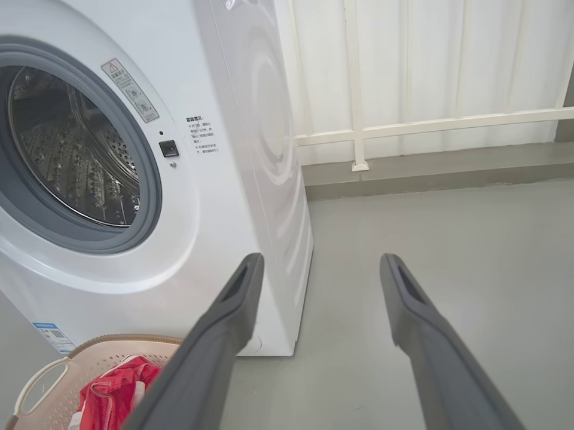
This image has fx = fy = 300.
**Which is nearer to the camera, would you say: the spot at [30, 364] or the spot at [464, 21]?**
the spot at [30, 364]

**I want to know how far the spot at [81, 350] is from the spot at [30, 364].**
approx. 0.358 m

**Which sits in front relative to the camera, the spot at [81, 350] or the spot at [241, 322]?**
the spot at [241, 322]

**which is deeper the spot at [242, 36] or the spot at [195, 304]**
the spot at [195, 304]

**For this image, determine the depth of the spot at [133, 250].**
approx. 0.551 m

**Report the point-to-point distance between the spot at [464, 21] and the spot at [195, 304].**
approx. 1.332 m

